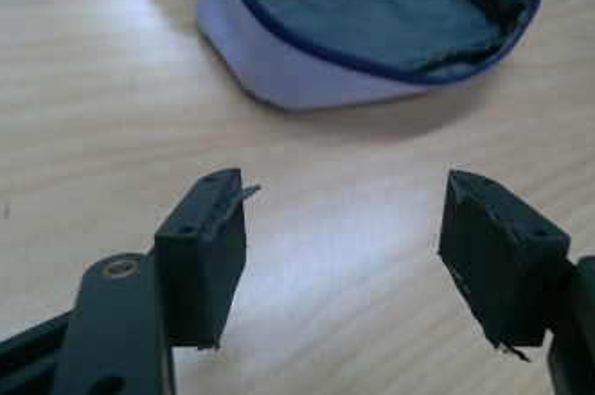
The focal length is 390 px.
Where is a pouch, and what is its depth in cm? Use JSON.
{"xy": [324, 47], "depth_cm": 17.1}
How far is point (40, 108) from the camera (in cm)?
16.9
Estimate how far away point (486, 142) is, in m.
0.230
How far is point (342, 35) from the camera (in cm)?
23.6
